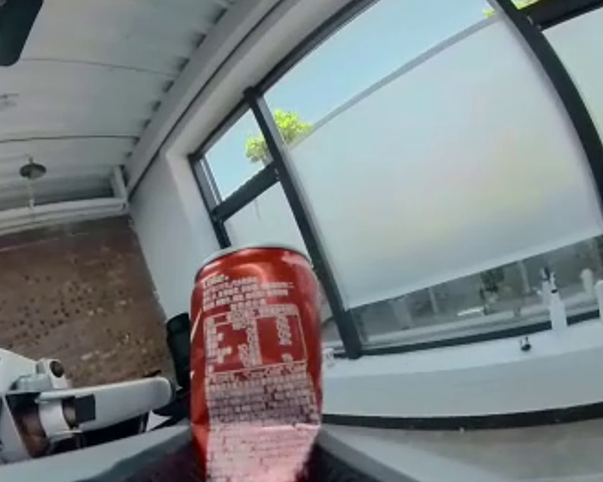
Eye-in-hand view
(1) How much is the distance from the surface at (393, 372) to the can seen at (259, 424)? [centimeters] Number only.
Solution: 156.2
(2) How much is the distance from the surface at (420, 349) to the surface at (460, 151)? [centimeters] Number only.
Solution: 112.5
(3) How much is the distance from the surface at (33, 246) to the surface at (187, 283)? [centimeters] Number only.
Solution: 161.2
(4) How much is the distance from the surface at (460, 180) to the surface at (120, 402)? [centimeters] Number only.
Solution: 165.0
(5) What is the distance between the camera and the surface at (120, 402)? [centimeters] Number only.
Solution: 15.7
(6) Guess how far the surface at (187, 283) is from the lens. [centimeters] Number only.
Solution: 245.1
